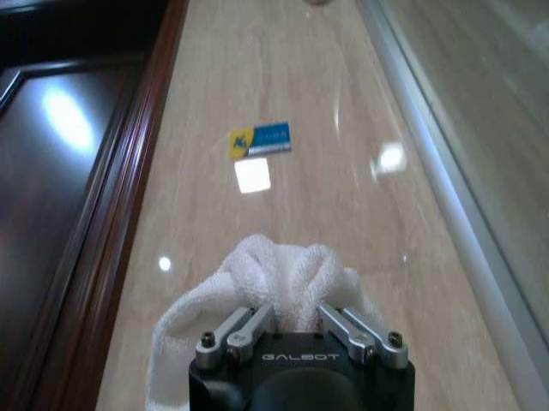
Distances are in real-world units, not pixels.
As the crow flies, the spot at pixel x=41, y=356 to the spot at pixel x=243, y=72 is 59.4 cm.
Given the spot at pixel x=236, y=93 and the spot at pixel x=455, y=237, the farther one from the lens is the spot at pixel x=236, y=93.
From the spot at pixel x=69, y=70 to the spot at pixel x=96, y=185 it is 50.6 cm.
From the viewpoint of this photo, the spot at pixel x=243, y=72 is 68.9 cm away.
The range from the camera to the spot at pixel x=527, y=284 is 33.6 cm.
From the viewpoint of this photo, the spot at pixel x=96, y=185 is 68.7 cm away.
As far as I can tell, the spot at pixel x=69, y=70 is 96.7 cm from the camera.
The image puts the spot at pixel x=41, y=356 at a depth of 49.2 cm.
